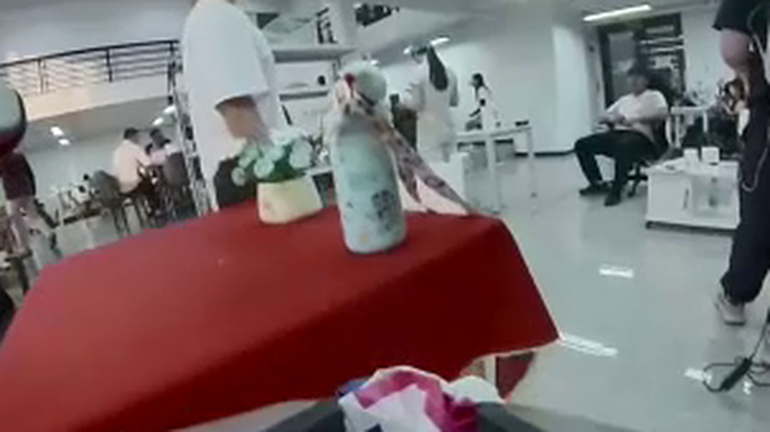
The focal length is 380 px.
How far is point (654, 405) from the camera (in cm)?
102.4
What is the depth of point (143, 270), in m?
0.506
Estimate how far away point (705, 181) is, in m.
2.193
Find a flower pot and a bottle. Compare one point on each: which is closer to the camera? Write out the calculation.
Flower pot: pixel (293, 199), depth ≈ 68.1 cm
Bottle: pixel (367, 176), depth ≈ 40.8 cm
Comparison: 40.8 < 68.1
Closer to the camera: bottle
